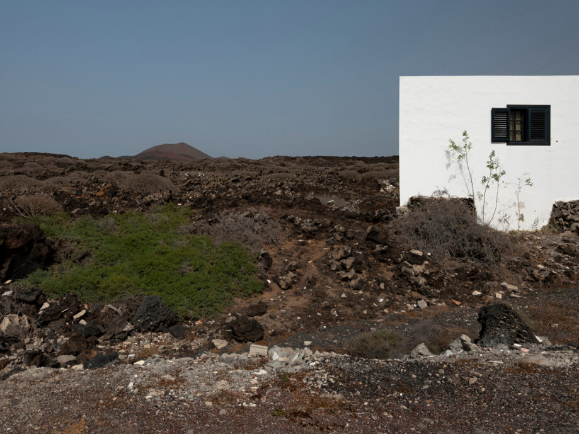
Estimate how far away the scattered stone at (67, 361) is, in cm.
512.5
